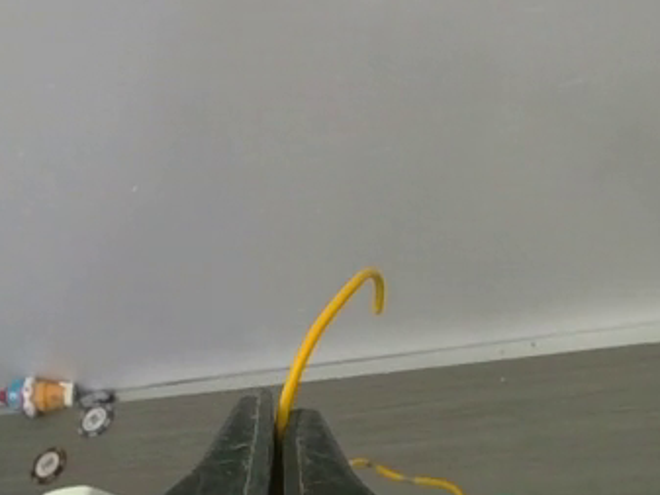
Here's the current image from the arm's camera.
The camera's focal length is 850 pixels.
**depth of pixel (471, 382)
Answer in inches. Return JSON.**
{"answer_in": 27.5}

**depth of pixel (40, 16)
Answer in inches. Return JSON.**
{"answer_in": 21.6}

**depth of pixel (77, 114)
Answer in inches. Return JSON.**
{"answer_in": 23.8}

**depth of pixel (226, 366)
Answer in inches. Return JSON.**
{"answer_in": 31.9}

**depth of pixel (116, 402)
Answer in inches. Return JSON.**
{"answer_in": 33.3}

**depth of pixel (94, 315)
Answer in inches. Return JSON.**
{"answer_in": 30.7}

